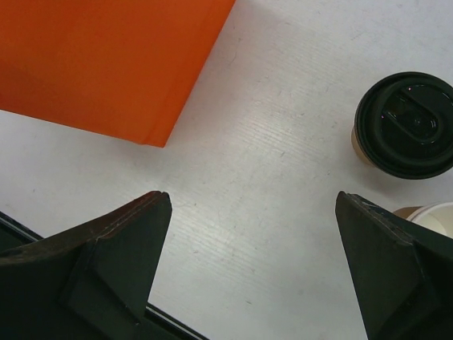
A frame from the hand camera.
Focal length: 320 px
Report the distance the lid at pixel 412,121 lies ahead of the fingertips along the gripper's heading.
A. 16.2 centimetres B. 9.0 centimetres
B
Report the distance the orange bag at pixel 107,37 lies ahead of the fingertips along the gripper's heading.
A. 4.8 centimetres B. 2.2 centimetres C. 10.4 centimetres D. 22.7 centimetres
C
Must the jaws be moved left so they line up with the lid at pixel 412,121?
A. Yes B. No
B
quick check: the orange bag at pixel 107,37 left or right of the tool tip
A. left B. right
A
